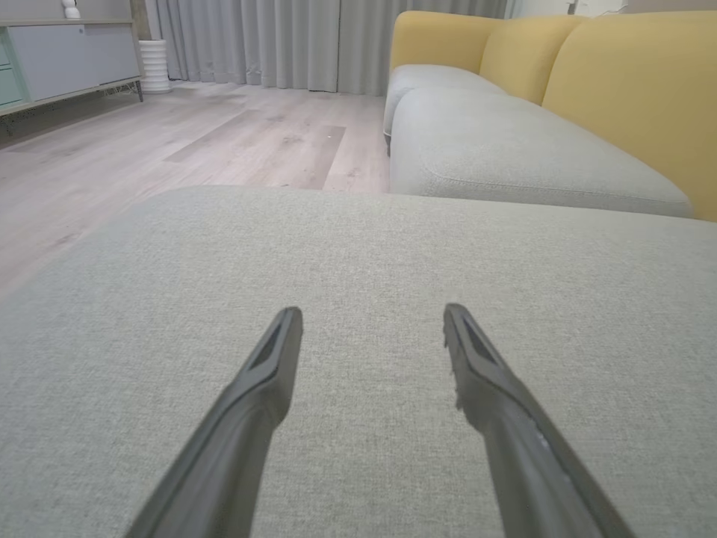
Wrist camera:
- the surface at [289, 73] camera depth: 360 cm
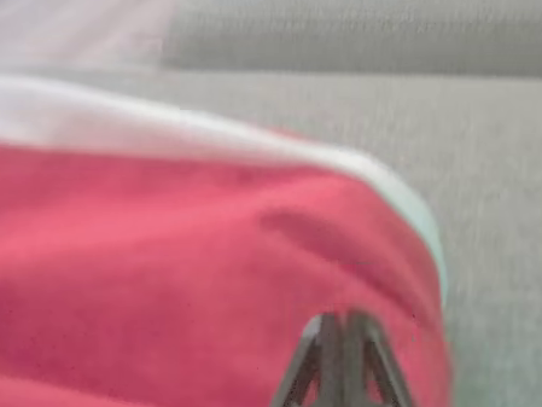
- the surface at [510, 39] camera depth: 45 cm
